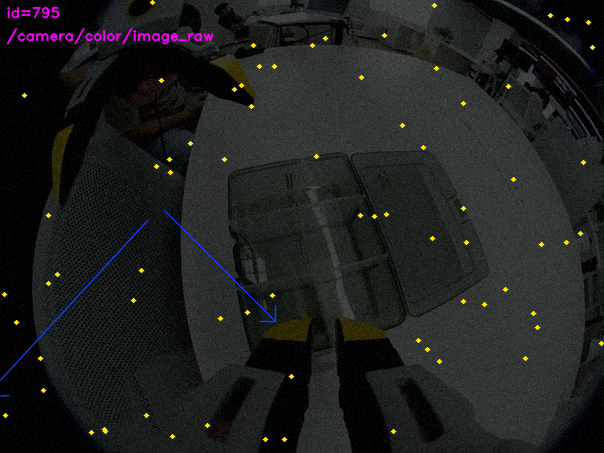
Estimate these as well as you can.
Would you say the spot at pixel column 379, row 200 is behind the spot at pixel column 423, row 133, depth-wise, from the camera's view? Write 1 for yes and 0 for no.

0

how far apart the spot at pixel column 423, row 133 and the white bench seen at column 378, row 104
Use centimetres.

10.0 cm

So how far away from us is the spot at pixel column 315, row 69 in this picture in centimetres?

36.4 cm

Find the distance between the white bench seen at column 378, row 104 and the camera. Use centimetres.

31.0 cm

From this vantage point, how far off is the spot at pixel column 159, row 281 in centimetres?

17.0 cm

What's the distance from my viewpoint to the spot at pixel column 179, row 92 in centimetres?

58.8 cm

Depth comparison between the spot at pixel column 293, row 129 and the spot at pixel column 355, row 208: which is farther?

the spot at pixel column 293, row 129

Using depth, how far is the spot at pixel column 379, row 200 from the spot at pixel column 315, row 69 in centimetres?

40.5 cm

